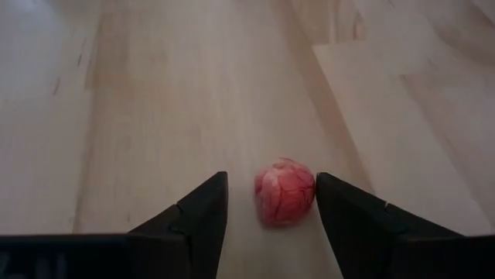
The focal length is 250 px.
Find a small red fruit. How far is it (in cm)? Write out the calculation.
Pixel: (285, 191)
Edge pixels: (281, 158), (288, 226)
Size in the image = √((288 − 281)² + (226 − 158)²) = 68 px
Actual size ≈ 2.9 cm
Depth = focal length × actual size ÷ size in the image = 250 × 2.9 ÷ 68 = 10.7 cm
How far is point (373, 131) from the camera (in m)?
0.139
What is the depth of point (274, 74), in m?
0.158
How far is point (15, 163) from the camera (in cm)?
12.6
